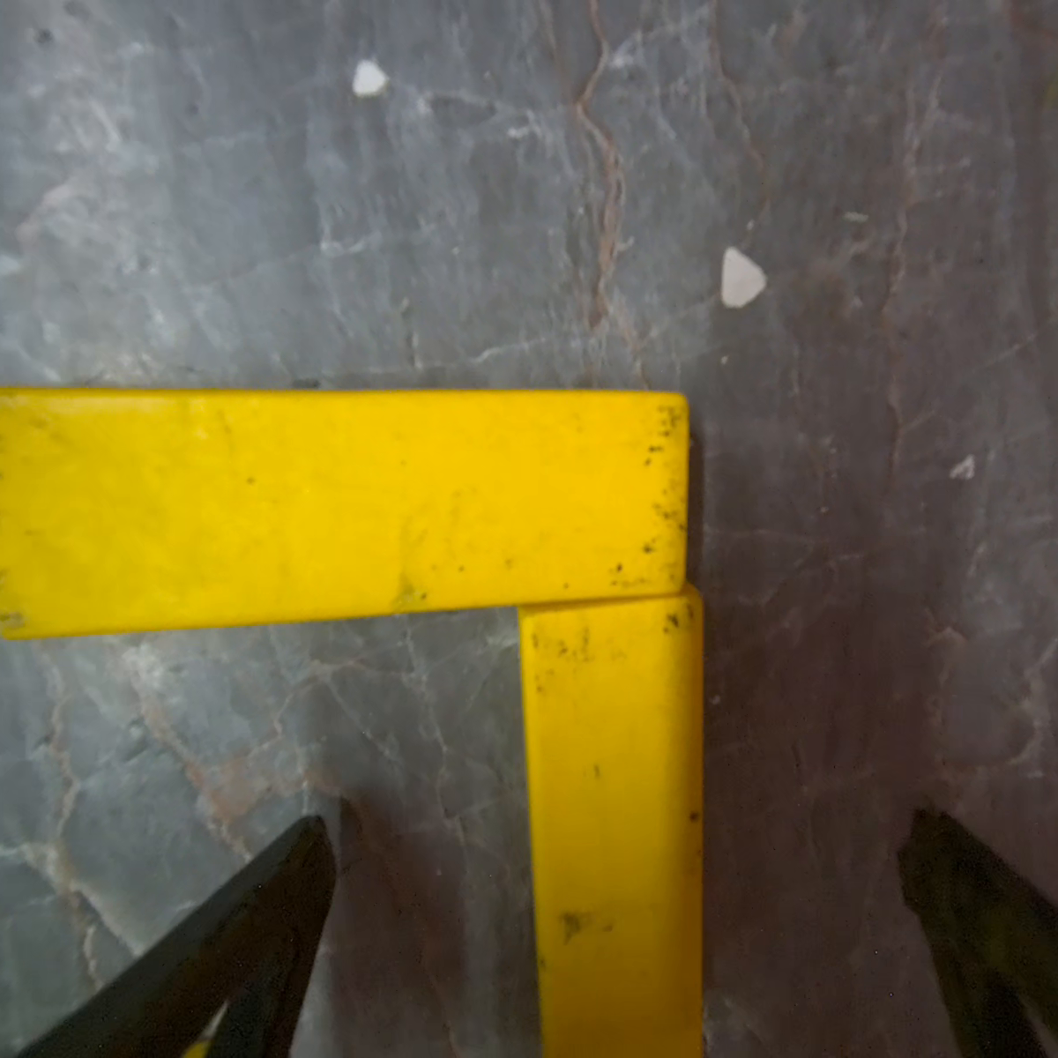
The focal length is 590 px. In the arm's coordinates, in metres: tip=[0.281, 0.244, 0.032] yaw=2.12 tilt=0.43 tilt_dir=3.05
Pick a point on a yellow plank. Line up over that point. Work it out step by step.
Yellow plank: at (162, 509)
Going straight down, the gripper lands at: (608, 829)
Offset right in the picture ≈ -0.060 m
Offset up in the picture ≈ 0.053 m
Picture right, in the arm's axes = (cos(yaw), sin(yaw)) = (cos(2.12), sin(2.12)) = (-0.522, 0.853)
Picture up, in the arm's axes = (-sin(yaw), cos(yaw)) = (-0.853, -0.522)
Move = offset right × picture right + offset up × picture up = -0.060 × (-0.522, 0.853) + 0.053 × (-0.853, -0.522) = (-0.014, -0.079) m
Goal = tip + move = (0.281, 0.244) + (-0.014, -0.079) = (0.267, 0.165) m
Distance to move = √((-0.014)² + (-0.079)²) = 0.080 m
Lined up already (within 0.02 m)? 0.080 ≥ 0.02, so no
